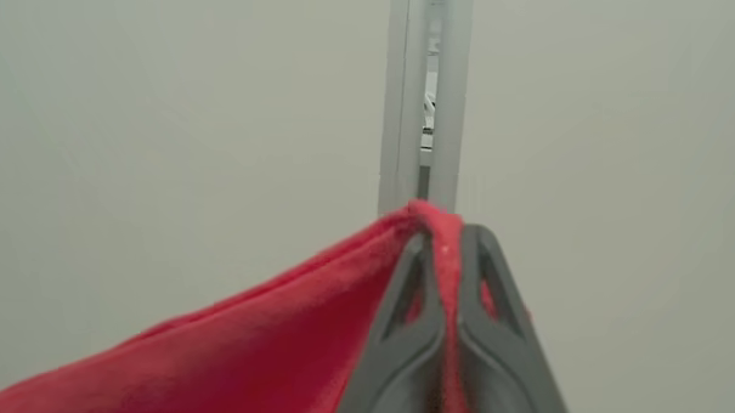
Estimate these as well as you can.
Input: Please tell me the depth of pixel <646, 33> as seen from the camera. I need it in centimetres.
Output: It's roughly 48.8 centimetres from the lens.
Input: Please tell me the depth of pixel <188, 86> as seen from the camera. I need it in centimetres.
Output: It's roughly 69.7 centimetres from the lens.
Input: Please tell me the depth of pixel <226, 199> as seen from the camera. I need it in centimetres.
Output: It's roughly 69.3 centimetres from the lens.
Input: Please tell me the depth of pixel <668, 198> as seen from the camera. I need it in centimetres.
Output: It's roughly 49.3 centimetres from the lens.
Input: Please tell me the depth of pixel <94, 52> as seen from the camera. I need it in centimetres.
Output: It's roughly 75.2 centimetres from the lens.
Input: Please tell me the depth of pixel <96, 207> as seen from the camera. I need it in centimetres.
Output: It's roughly 78.1 centimetres from the lens.
